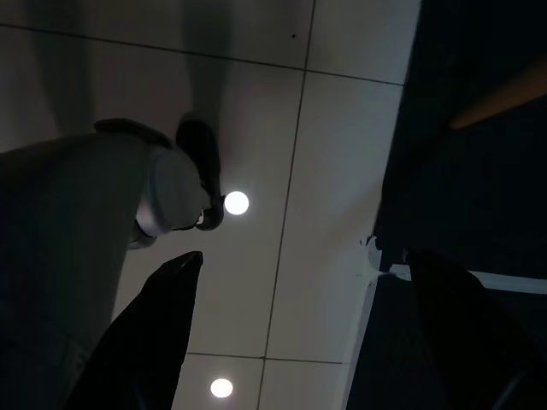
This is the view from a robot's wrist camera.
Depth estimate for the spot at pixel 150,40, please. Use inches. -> Approximately 20.7 in
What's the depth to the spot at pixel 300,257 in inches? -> Approximately 25.1 in
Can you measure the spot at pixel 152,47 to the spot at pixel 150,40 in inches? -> Approximately 0.4 in
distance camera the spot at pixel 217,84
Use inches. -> Approximately 21.6 in
